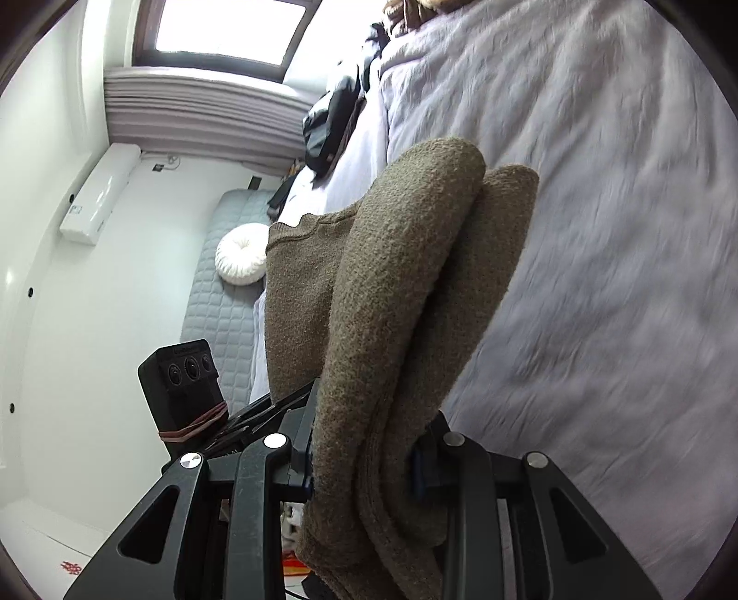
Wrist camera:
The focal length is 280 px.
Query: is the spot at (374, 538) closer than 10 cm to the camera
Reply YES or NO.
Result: YES
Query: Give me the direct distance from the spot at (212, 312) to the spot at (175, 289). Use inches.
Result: About 19.9 in
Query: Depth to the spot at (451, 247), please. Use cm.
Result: About 7.1 cm
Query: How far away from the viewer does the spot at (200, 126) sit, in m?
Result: About 1.509 m
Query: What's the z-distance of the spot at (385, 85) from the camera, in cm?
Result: About 51.3 cm
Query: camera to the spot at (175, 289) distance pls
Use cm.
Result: About 158.7 cm
